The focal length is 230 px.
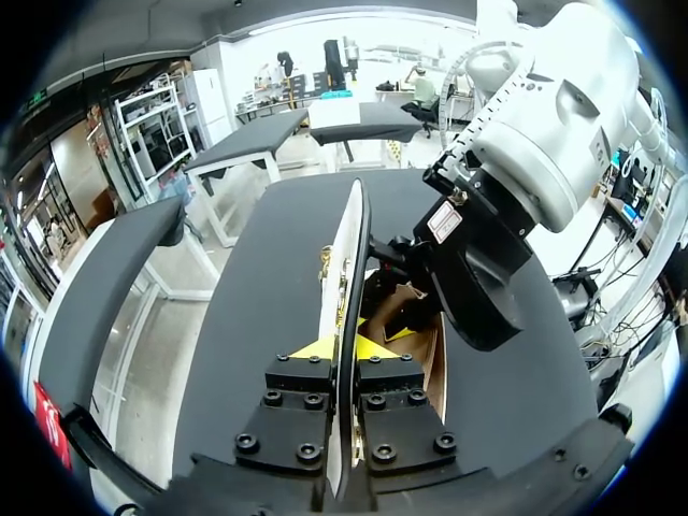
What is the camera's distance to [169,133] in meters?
2.510

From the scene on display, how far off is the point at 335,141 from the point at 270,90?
13.348ft

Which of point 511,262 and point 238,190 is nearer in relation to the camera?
point 511,262

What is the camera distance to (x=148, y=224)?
0.722 metres

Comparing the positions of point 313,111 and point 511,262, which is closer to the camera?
point 511,262

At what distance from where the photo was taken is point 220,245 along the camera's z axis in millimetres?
1931

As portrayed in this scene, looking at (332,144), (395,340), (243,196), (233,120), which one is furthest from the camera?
(233,120)

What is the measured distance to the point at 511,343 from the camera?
27.5 centimetres

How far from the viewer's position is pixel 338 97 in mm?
1632

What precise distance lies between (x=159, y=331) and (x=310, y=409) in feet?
6.085

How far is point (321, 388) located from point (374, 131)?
1470 mm

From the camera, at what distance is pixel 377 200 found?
1.929 ft

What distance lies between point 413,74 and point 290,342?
5.028 m

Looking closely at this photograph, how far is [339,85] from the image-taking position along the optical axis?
3372 mm

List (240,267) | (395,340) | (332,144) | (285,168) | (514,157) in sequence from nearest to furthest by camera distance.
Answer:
1. (514,157)
2. (395,340)
3. (240,267)
4. (332,144)
5. (285,168)

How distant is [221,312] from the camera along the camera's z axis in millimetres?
381

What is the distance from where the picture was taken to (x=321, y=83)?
359.7 cm

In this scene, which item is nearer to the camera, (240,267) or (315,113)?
(240,267)

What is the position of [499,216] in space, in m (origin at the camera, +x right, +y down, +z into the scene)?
(0.101, -0.026, 0.122)

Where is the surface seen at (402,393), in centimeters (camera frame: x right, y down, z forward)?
(2.3, 5.4, 7.5)

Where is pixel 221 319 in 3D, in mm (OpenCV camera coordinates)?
(-226, 119, 369)

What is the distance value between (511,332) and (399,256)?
0.106 metres

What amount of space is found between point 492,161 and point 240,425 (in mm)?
412
